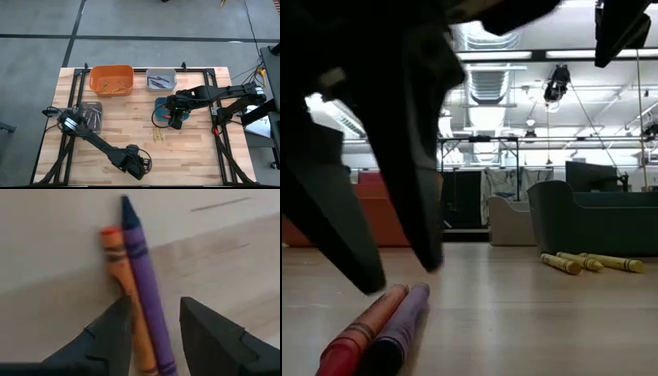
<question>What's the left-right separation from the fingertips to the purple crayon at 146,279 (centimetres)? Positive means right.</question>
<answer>-0.4</answer>
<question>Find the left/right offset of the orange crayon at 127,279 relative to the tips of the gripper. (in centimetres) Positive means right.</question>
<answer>-1.2</answer>
